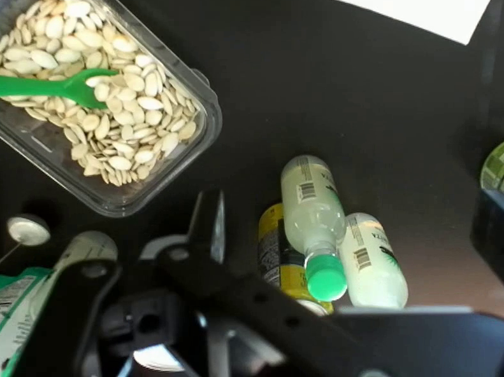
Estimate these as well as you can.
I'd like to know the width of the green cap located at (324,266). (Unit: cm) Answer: about 2.3 cm
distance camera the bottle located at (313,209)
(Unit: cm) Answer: about 34.9 cm
